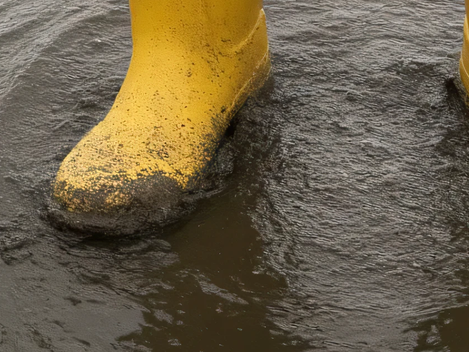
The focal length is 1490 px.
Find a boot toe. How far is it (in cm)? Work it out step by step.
Position in the image: (116, 201)
Opposite edges: (52, 202), (188, 201)
Apparent size = sqrt((188 - 52)**2 + (202 - 201)**2) = 136 px
Actual size ~ 10.5 cm
Depth = focal length * actual size / apparent size = 1490 * 10.5 / 136 = 115.0 cm
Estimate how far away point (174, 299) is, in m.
1.080
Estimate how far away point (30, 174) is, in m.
1.197
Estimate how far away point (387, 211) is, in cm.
116.8
